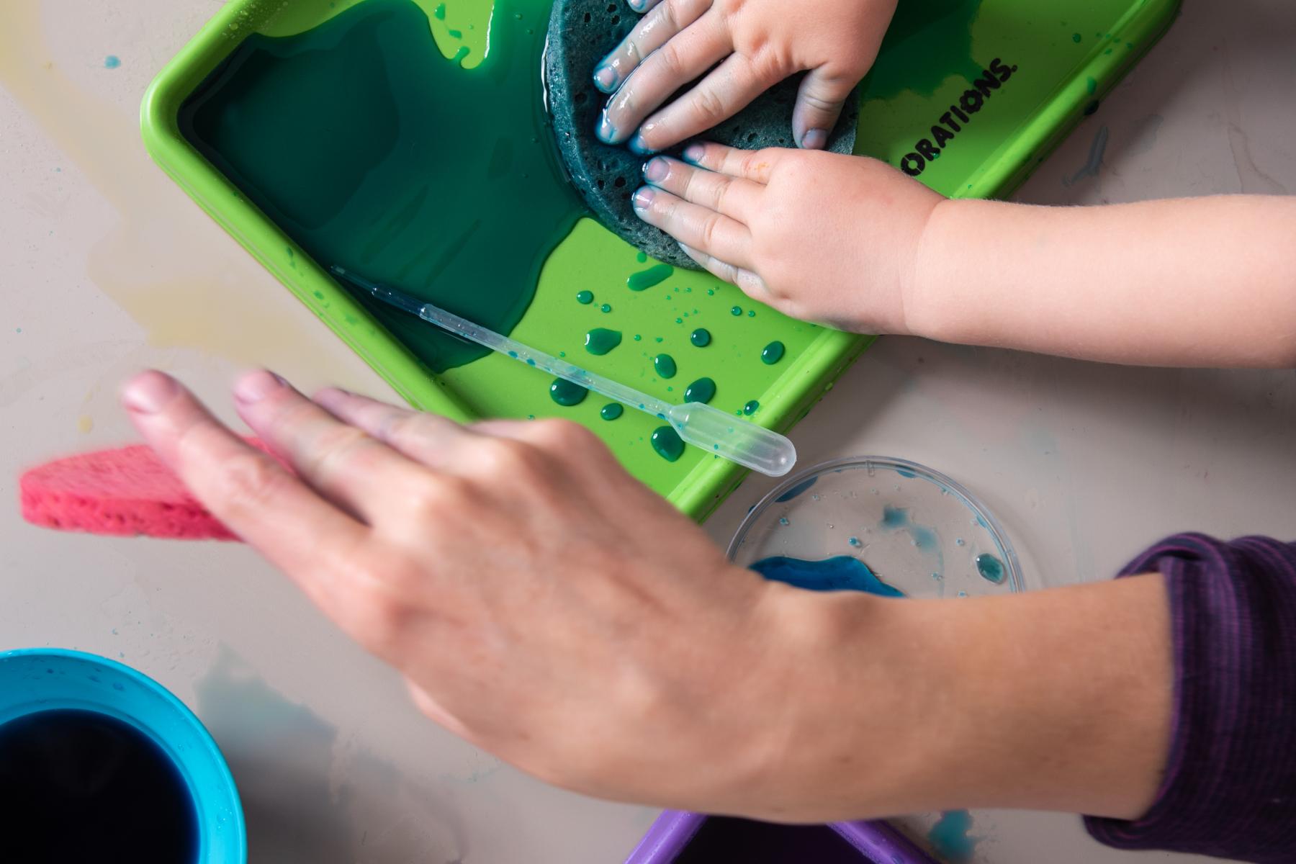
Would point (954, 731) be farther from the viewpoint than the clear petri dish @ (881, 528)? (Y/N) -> N
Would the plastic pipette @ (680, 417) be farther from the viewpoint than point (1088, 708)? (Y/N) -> Y
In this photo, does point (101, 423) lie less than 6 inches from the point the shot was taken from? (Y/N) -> N
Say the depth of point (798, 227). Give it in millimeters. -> It's 355 millimeters away.
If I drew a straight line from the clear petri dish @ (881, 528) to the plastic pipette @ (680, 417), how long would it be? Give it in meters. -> They're about 0.077 meters apart.
